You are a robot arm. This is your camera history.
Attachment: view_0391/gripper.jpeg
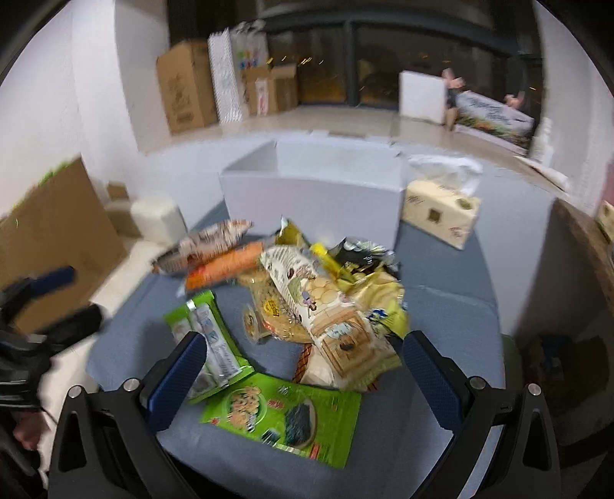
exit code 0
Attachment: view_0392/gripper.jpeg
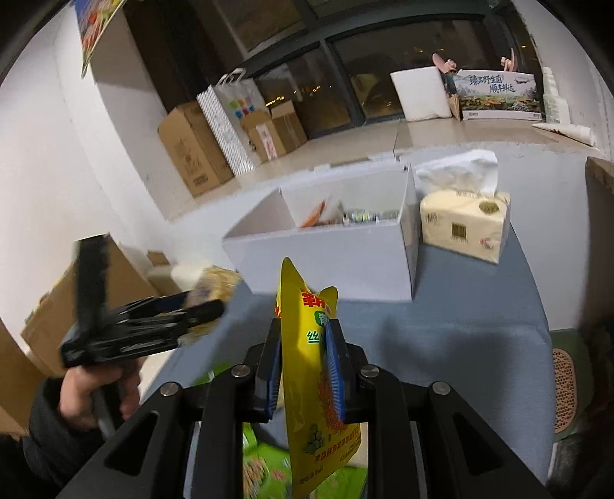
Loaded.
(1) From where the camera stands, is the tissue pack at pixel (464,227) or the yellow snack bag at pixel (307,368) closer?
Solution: In the depth comparison of the tissue pack at pixel (464,227) and the yellow snack bag at pixel (307,368), the closer one is the yellow snack bag.
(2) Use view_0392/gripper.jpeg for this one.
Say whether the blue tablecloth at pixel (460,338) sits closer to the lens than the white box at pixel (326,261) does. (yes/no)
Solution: yes
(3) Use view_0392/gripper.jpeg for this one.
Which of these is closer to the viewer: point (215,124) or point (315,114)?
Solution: For point (215,124) versus point (315,114), closer to the camera is point (215,124).
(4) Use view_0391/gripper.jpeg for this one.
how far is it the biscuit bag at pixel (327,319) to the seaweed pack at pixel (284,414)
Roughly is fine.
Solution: From the biscuit bag at pixel (327,319) to the seaweed pack at pixel (284,414) it is 10 centimetres.
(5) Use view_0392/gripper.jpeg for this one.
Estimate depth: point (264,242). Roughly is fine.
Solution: Point (264,242) lies at roughly 32 centimetres from the camera.
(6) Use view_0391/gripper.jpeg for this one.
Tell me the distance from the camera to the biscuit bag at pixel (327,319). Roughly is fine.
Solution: Along the camera's viewing axis, the biscuit bag at pixel (327,319) is 20 centimetres out.
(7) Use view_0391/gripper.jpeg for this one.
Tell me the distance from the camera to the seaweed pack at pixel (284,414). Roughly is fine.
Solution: From where the picture was taken, the seaweed pack at pixel (284,414) is about 19 centimetres away.
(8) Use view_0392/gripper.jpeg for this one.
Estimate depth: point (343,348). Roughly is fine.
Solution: Point (343,348) has a depth from the camera of 9 centimetres.
